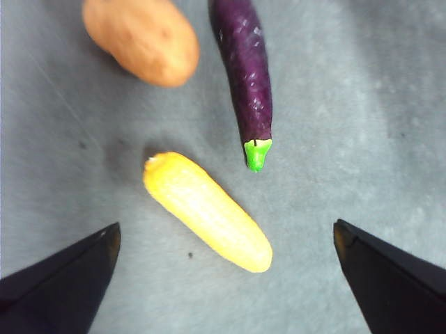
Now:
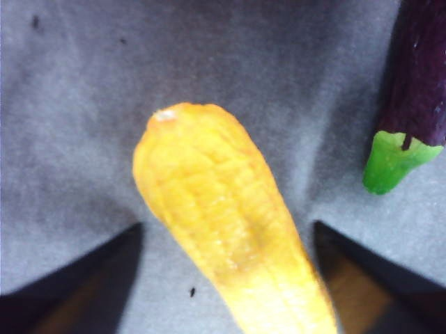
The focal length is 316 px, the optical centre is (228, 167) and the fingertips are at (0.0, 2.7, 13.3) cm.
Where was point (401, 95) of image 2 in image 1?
[245, 125]
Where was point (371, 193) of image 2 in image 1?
[257, 173]
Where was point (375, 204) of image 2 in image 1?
[262, 179]
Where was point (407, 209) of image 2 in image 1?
[279, 177]
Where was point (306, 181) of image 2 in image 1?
[225, 177]
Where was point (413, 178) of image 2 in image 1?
[273, 160]
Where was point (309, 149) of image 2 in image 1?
[219, 162]
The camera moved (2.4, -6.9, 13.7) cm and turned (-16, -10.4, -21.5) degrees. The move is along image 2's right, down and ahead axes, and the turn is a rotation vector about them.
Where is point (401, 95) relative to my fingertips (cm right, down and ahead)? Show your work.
Match in image 1: (245, 125)
Lens distortion: small
With the camera's turn undone = (245, 125) rotated by (16, 10.4, 21.5) degrees = (340, 50)
Disparity in x = 340 − 401 = -61 px
Pixels from centre = 340 − 228 = 112 px
Depth = (focal length × move right − pixels from centre × move ahead) / disparity = (316 × 2.4 − 112 × 13.7) / (-61) = (758.4 − 1534.4) / (-61) = -776 / (-61) = 12.7 cm
Right of the camera = (x − centre x) × depth / focal length = (401 − 228) × 12.7 / 316 = 7.0 cm
Down from the camera = (y − centre y) × depth / focal length = (95 − 167) × 12.7 / 316 = -2.9 cm
From the fingertips = (right, down, depth) − fingertips = (7.0, -2.9, 12.7) − (0.0, 2.7, 13.3) = (7.0, -5.6, -0.6) cm
Between the fingers? no
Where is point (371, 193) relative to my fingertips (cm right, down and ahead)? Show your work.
Match in image 1: (257, 173)
Lens distortion: small
With the camera's turn undone = (257, 173) rotated by (16, 10.4, 21.5) degrees = (330, 106)
Disparity in y = 106 − 193 = -87 px
Pixels from centre = 106 − 167 = -61 px
Depth = (focal length × move down − pixels from centre × move ahead) / disparity = (316 × (-6.9) − (-61) × 13.7) / (-87) = (-2180.4 − (-835.7)) / (-87) = -1344.7 / (-87) = 15.5 cm
Right of the camera = (x − centre x) × depth / focal length = (371 − 228) × 15.5 / 316 = 7.0 cm
Down from the camera = (y − centre y) × depth / focal length = (193 − 167) × 15.5 / 316 = 1.3 cm
From the fingertips = (right, down, depth) − fingertips = (7.0, 1.3, 15.5) − (0.0, 2.7, 13.3) = (7.0, -1.4, 2.2) cm
Between the fingers? no
